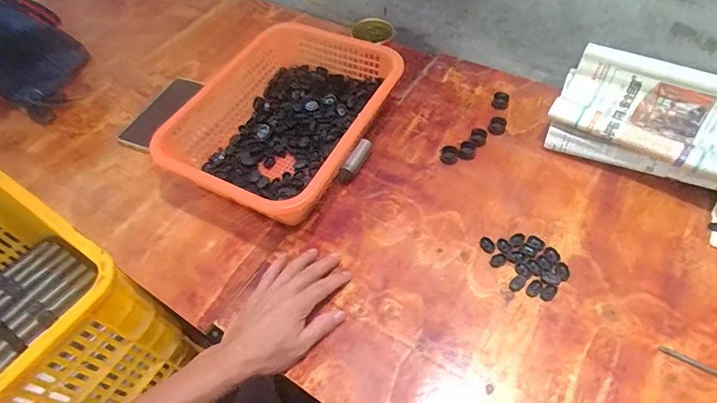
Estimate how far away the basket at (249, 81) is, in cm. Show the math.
Edge pixels: (325, 30), (216, 194)
Actual size ≈ 30.2 cm
Apparent size = √((325 - 216)² + (194 - 30)²) = 197 px
Focal length ≈ 420 px
Distance from the camera = focal length × actual size / apparent size = 420 × 30.2 / 197 = 64.4 cm
